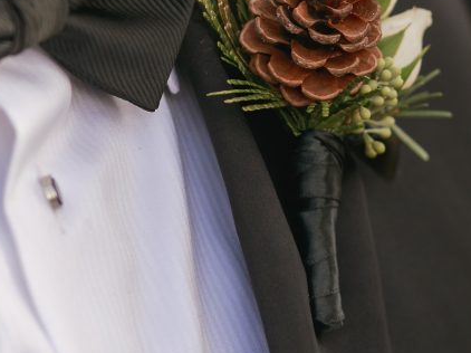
the black ribbon stem wrap at 319,222, width
Report lengths in centimeters.

1.1

How long is the black ribbon stem wrap at 319,222 in reality? Report lengths in centimeters.

5.7

Could you estimate how far the black ribbon stem wrap at 319,222 is from the camera? Report lengths in centimeters.

60.0

